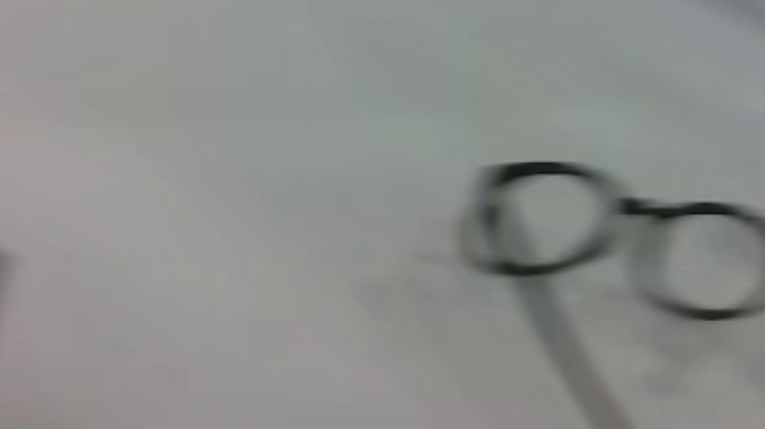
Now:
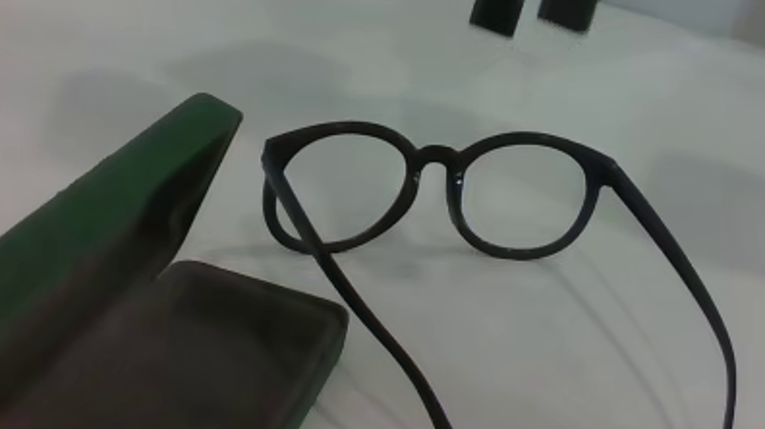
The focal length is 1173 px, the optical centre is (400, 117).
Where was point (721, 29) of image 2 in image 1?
out of view
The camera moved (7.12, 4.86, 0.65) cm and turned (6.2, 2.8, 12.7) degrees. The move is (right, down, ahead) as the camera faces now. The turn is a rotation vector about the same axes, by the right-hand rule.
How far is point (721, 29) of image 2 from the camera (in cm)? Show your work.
Match in image 1: out of view, so can't triangulate
Depth ≈ 86.2 cm
